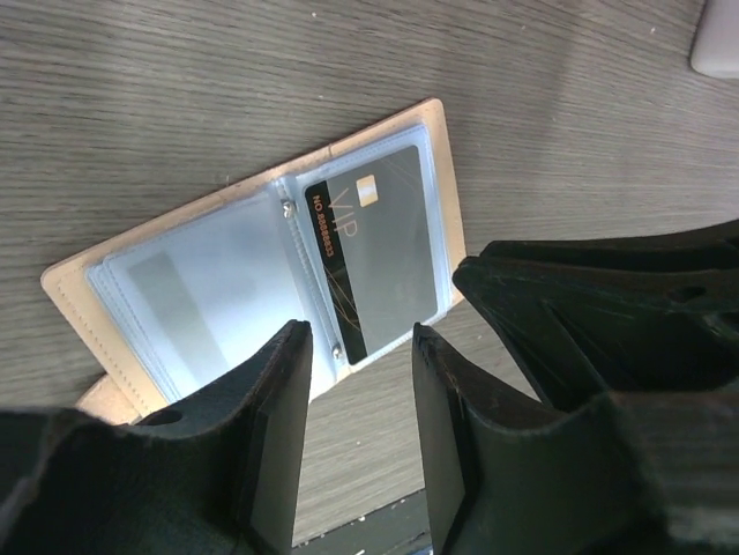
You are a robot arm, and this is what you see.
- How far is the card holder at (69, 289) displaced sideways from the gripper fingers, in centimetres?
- Measured left/right from the fingertips, the card holder at (69, 289) sits 8.8 cm left.
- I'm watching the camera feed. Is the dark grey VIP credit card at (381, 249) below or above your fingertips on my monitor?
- In the image, the dark grey VIP credit card at (381, 249) is above the fingertips.
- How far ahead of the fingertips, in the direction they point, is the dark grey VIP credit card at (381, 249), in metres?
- Along where the gripper points, the separation between its tips and the dark grey VIP credit card at (381, 249) is 0.053 m.
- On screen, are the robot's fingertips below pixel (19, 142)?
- Yes.
